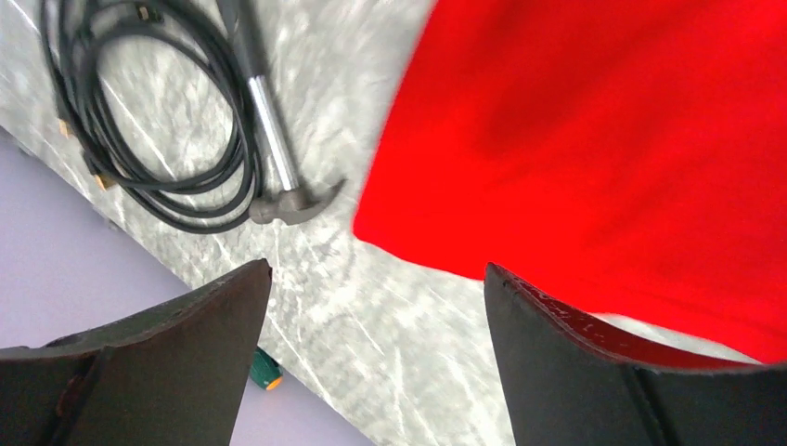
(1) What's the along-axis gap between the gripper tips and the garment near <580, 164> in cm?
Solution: 6.1
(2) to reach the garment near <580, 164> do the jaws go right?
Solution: yep
